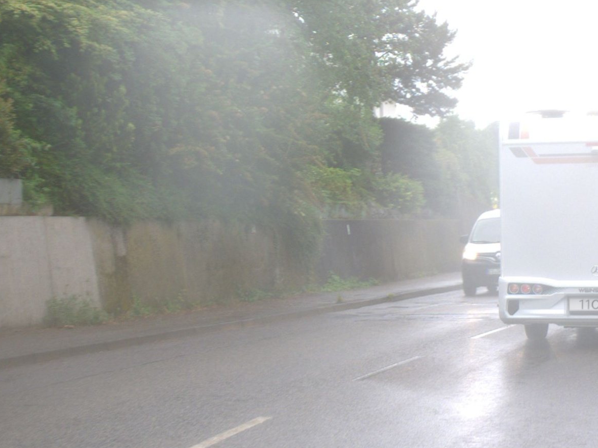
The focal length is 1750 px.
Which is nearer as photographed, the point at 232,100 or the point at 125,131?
the point at 125,131

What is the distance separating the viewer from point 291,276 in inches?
1328

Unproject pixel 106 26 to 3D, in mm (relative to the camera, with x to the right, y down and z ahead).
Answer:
(-2872, -2926, 26156)

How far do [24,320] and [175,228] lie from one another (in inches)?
238

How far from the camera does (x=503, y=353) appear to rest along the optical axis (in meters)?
19.2

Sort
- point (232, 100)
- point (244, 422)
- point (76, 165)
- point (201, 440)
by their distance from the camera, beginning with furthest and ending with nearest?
point (232, 100) > point (76, 165) > point (244, 422) > point (201, 440)

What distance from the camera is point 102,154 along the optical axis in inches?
1019

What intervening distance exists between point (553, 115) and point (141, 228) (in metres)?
8.45

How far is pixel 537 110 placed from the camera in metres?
20.8

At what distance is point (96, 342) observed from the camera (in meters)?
19.9

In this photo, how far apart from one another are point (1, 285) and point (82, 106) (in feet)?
14.0

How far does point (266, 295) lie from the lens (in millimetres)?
31798

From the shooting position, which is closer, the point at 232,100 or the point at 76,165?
the point at 76,165

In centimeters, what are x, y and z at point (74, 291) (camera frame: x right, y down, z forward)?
(-312, 93, 2431)

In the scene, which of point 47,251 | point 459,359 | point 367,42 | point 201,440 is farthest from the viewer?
point 367,42

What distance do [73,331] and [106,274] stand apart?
3.53 m

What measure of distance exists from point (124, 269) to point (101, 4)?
390 centimetres

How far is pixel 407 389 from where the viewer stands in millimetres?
15227

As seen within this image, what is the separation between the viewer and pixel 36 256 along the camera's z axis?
2346 centimetres

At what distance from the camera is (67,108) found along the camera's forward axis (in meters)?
25.6

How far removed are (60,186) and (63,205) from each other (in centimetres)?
48

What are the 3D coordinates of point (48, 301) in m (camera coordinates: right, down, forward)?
(-3.36, 1.04, 23.48)

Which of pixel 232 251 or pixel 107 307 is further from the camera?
pixel 232 251
